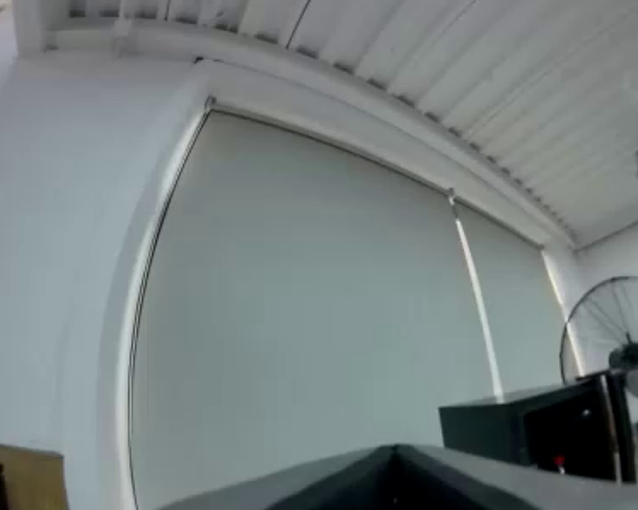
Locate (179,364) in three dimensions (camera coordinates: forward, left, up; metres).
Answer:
(0.781, 0.474, -0.331)

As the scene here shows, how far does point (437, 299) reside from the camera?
132.7 cm

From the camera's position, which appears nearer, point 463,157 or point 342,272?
point 342,272

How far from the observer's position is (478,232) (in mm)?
1890

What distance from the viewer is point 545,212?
2.250m

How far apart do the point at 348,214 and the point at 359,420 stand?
3.341 feet

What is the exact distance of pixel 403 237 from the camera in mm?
1470

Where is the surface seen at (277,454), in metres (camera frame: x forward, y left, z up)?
(0.705, 0.176, -0.647)

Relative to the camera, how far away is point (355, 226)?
1.365m

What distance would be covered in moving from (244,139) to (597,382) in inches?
71.37

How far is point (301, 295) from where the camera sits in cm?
105.4

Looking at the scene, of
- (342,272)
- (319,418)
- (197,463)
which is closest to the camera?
(197,463)

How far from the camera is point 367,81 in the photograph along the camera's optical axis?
1600 mm

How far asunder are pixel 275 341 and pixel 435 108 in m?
1.879

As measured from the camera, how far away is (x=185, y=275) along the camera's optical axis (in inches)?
37.17

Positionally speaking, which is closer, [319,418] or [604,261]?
[319,418]

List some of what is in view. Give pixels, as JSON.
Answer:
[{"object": "fridge", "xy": [546, 430]}]

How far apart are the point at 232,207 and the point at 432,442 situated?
1.390 meters
